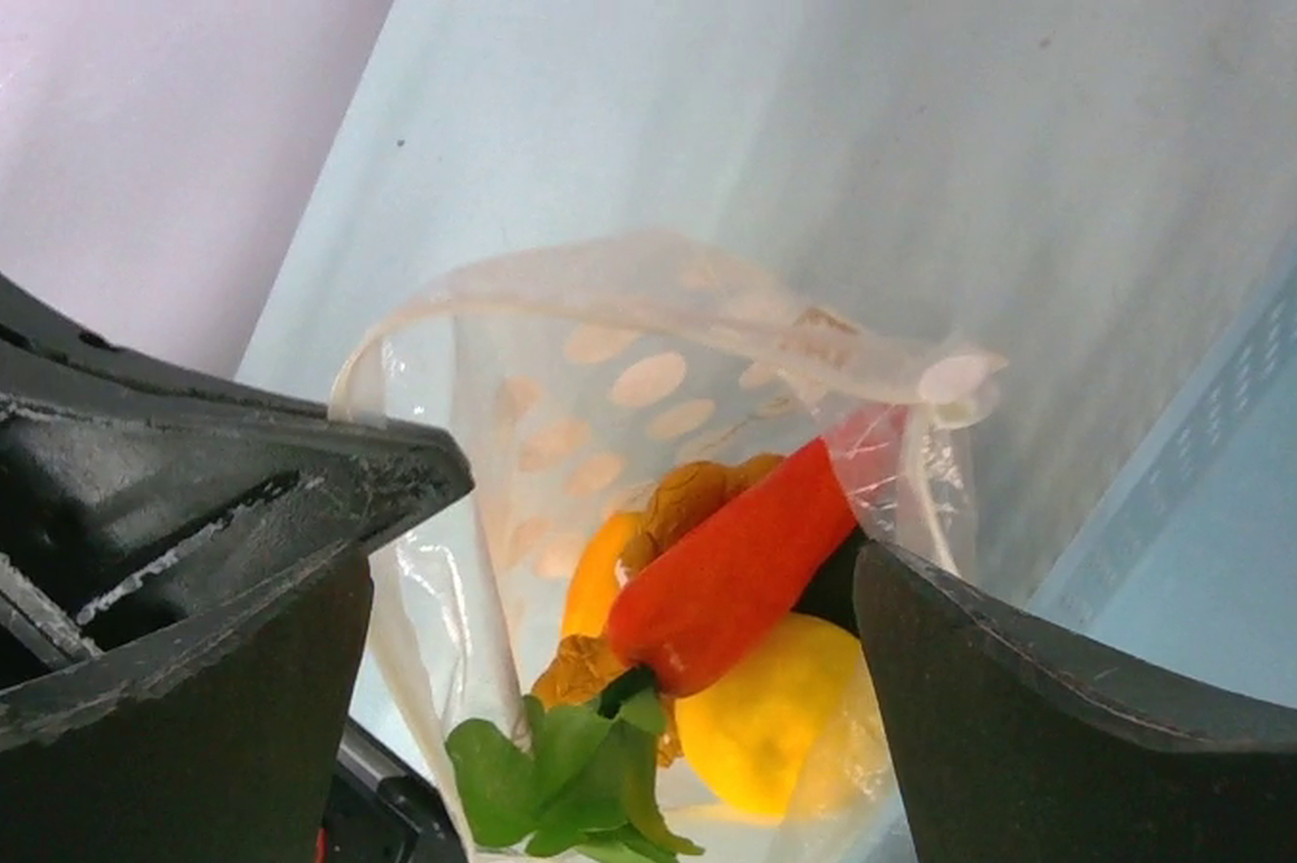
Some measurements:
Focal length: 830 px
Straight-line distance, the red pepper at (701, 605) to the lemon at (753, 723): 2 inches.
